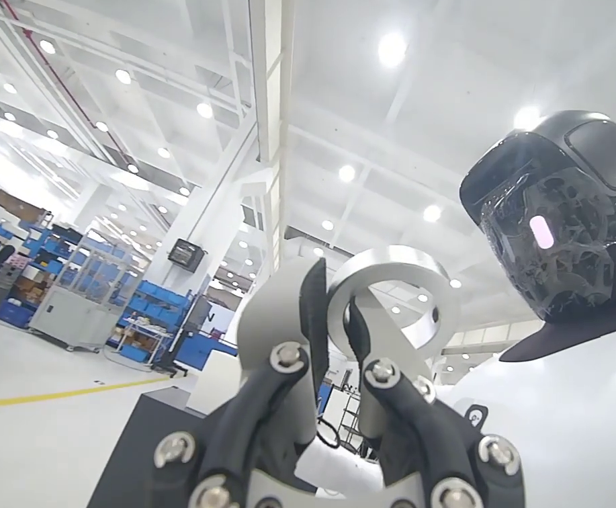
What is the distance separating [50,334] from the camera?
518.1cm

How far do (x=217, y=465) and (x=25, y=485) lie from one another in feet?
8.76

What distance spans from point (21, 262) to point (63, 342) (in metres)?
1.43

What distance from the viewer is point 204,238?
233.33 inches

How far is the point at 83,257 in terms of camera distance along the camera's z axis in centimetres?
578.9

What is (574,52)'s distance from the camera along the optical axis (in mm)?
2809

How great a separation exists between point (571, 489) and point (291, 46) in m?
4.31

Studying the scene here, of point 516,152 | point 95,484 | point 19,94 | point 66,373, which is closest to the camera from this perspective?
point 516,152

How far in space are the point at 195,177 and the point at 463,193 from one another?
699.9 cm

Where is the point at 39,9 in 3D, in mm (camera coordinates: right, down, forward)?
(-3760, -3418, 4704)

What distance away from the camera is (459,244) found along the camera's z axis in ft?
18.44

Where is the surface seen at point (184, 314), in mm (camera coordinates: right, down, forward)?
(-2256, 1111, 5956)

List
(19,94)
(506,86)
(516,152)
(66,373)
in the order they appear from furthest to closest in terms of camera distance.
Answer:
(19,94) > (66,373) > (506,86) > (516,152)

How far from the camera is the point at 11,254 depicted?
168.92 inches

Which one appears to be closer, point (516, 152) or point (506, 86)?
point (516, 152)

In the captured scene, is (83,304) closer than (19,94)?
Yes

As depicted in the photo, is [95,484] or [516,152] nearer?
[516,152]

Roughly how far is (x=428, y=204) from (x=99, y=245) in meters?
5.79

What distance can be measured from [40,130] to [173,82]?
4.10 m

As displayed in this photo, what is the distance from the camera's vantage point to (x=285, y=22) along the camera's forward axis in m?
3.56

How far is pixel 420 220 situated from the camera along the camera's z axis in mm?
5547

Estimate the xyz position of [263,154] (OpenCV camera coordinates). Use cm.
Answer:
(-65.6, -147.6, 505.3)

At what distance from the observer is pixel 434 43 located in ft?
10.72
